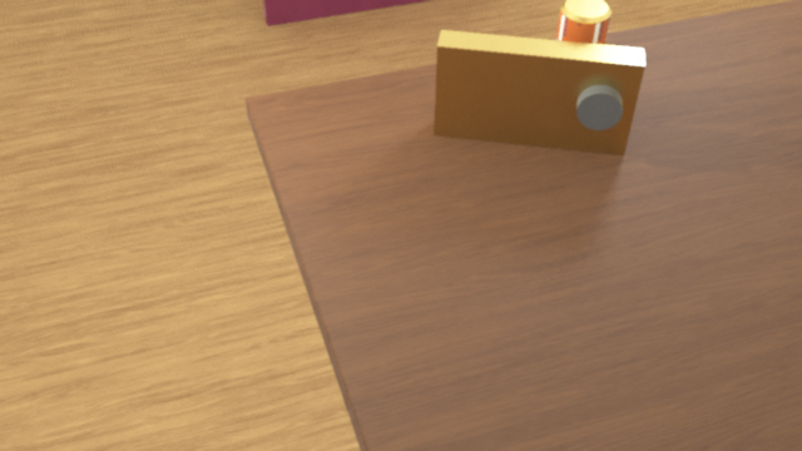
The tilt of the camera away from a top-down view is 47°.
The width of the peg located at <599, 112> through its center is 4.6 centimeters.
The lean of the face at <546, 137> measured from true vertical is 0°.
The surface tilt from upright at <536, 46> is 90°.
